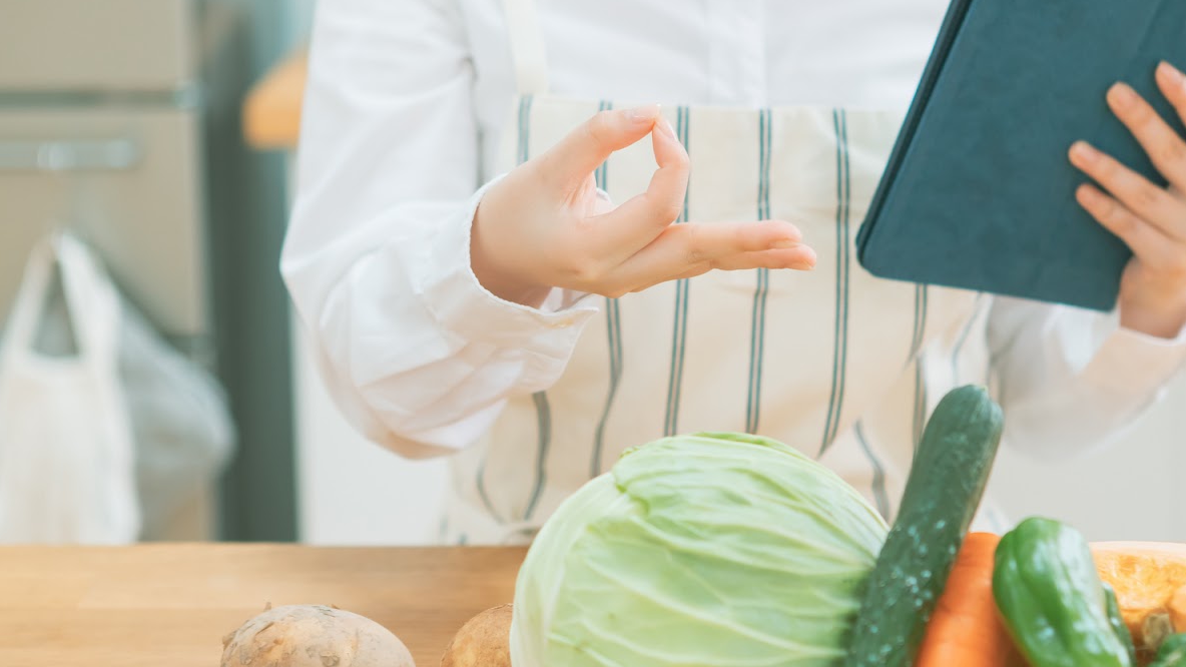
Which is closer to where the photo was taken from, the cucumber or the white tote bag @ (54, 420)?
The cucumber
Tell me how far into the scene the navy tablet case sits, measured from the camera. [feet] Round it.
Approximately 4 feet
